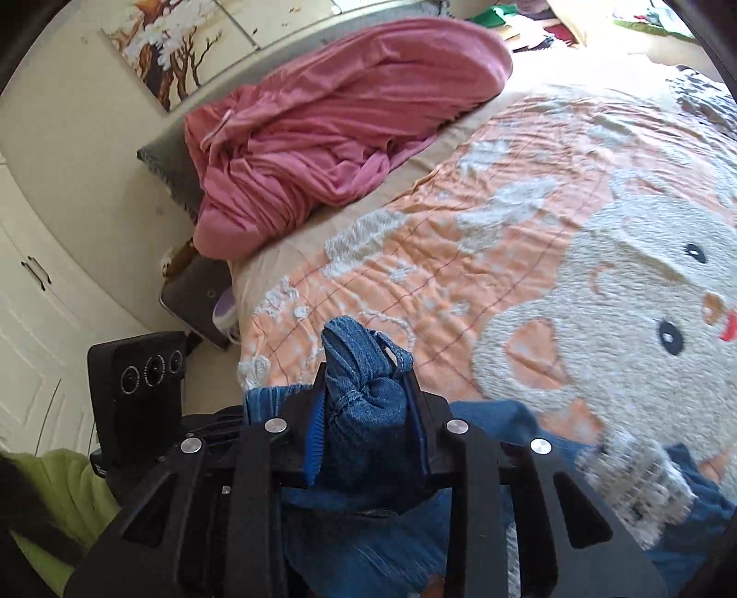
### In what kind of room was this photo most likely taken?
A bedroom

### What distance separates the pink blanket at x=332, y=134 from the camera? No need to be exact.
About 0.54 meters.

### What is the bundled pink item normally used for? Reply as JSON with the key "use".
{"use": "keeping warm in bed"}

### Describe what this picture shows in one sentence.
A black gripper holds bunched-up blue denim fabric over a bed with an orange and white cover showing a cartoon animal face, with a bundled pink blanket at the far side.

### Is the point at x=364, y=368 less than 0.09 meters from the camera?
no

